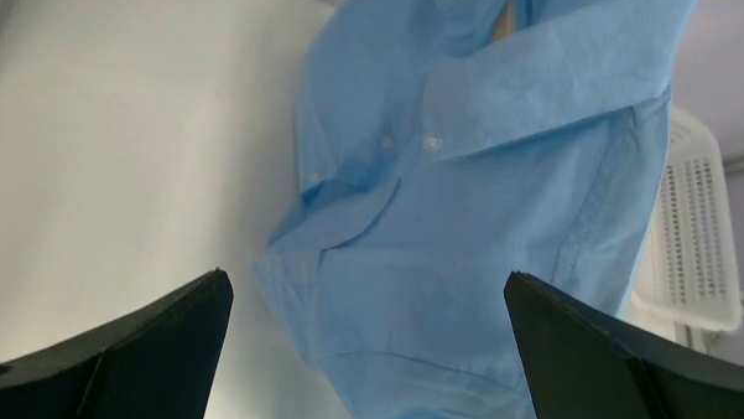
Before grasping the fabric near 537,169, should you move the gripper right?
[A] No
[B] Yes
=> [B] Yes
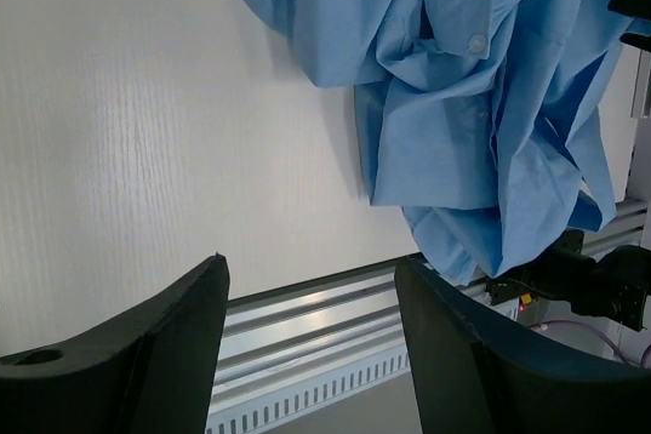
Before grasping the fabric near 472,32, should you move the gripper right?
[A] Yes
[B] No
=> [A] Yes
